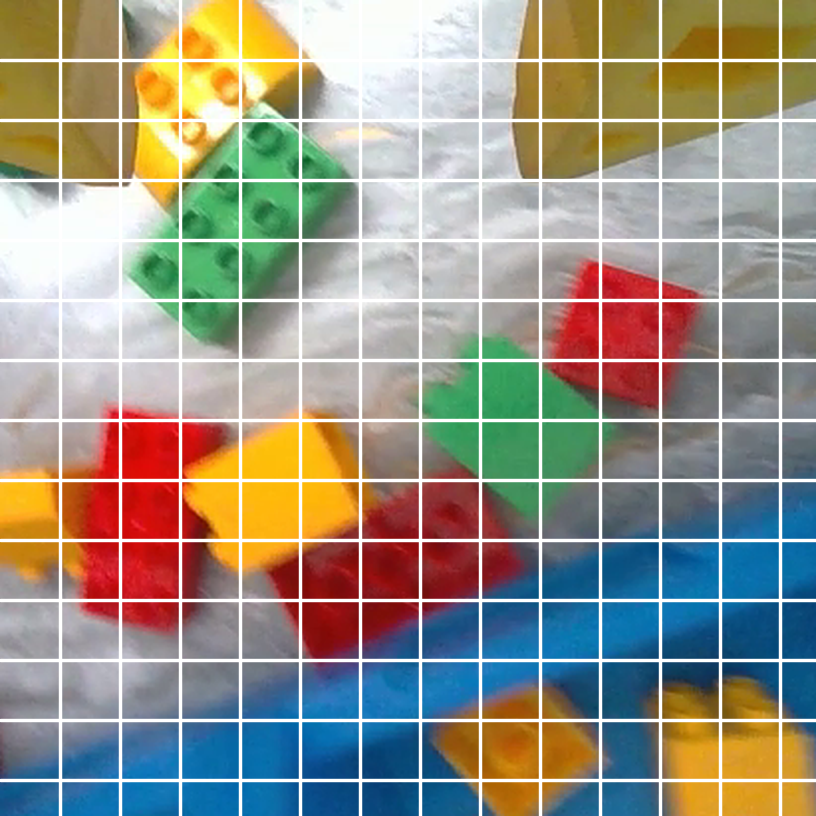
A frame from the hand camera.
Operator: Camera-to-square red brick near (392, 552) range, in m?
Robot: Maybe 0.215 metres.
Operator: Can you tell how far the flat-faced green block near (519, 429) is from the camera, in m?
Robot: It's roughly 0.196 metres from the lens.
